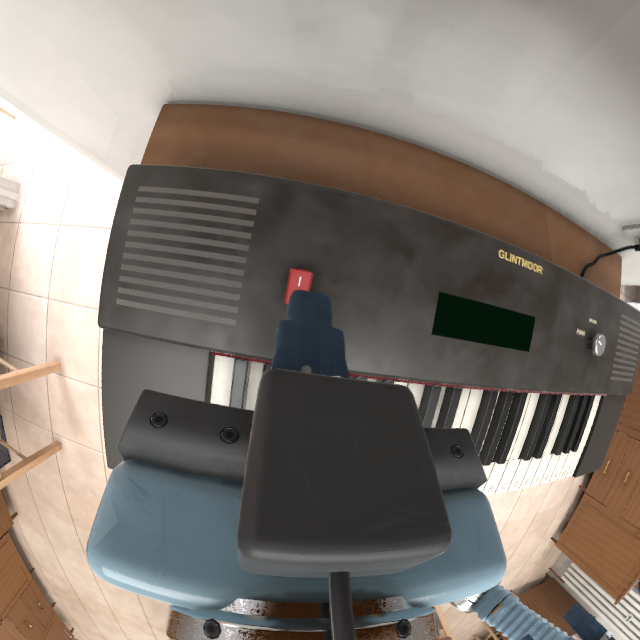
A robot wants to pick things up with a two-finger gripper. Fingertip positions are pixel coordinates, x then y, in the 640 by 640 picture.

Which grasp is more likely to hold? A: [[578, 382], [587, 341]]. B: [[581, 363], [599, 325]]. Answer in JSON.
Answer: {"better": "B", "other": "finger_hits_object"}

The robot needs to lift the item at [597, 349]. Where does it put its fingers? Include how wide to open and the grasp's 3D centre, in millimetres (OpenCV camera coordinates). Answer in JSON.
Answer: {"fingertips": [[587, 364], [593, 323]], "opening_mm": 49, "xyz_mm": [324, 29, 253]}

